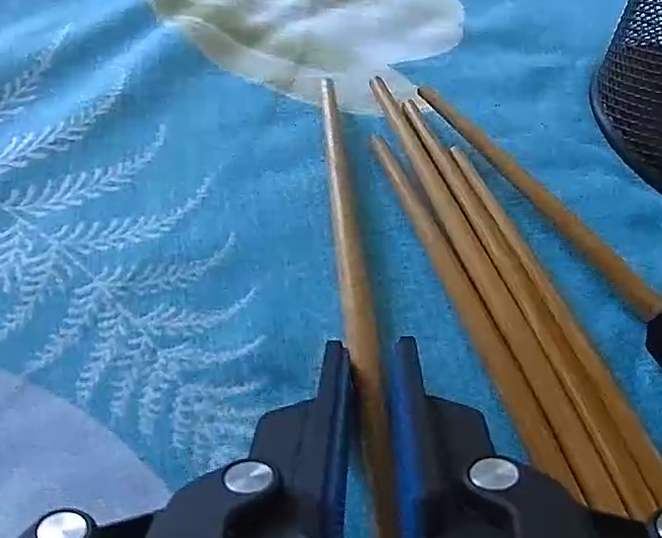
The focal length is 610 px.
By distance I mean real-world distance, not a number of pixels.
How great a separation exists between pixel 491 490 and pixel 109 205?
121 millimetres

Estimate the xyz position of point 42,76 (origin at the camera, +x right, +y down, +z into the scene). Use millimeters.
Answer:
(-97, -62, 179)

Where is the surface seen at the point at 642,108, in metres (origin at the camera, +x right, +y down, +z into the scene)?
(0.097, -0.048, 0.167)

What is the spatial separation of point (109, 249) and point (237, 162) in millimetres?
44

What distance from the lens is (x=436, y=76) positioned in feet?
0.630

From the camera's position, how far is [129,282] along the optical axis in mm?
144

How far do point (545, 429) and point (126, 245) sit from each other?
0.361 ft

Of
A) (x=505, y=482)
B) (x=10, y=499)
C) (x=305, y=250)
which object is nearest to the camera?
(x=505, y=482)

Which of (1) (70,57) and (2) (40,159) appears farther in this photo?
(1) (70,57)

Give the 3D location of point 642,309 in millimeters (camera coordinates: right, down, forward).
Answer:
(82, 12, 146)

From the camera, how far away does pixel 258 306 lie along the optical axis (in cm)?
14.4

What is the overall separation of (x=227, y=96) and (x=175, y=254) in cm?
5.8

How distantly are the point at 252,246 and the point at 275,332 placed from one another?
2.5 cm

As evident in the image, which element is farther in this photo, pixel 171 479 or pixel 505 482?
pixel 171 479

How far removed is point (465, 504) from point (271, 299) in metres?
0.077

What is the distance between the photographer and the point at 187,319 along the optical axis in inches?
5.54

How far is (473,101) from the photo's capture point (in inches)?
7.35

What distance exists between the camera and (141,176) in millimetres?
162

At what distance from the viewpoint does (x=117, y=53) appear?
0.614 feet

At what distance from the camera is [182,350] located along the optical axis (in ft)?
0.448

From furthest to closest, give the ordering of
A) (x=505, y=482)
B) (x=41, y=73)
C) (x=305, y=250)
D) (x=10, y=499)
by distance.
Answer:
(x=41, y=73), (x=305, y=250), (x=10, y=499), (x=505, y=482)

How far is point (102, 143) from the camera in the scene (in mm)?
167
